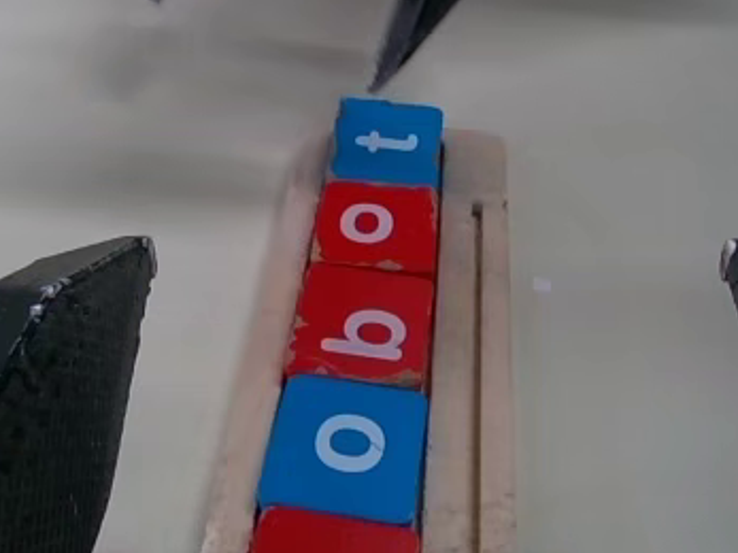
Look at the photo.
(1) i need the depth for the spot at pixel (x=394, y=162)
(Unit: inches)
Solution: 9.2 inches.
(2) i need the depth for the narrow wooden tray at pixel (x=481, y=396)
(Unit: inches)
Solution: 7.6 inches.
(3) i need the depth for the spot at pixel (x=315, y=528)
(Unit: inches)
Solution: 6.5 inches.
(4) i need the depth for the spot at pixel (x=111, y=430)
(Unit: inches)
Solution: 3.5 inches.
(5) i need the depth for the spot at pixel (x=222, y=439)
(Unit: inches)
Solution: 7.4 inches.
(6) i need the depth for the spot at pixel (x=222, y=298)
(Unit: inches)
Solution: 8.5 inches.
